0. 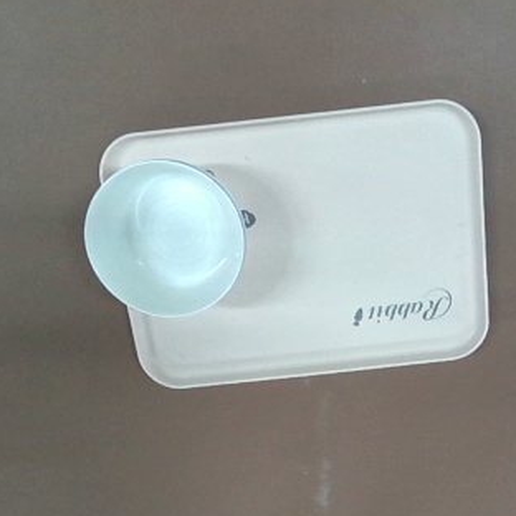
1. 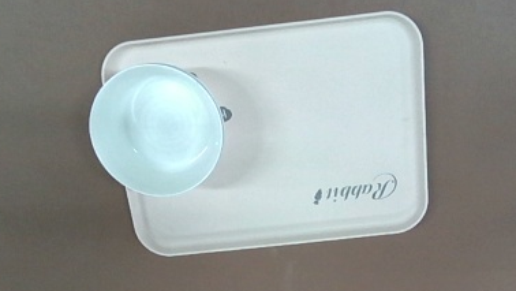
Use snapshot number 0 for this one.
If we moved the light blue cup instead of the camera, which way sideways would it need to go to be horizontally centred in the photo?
right
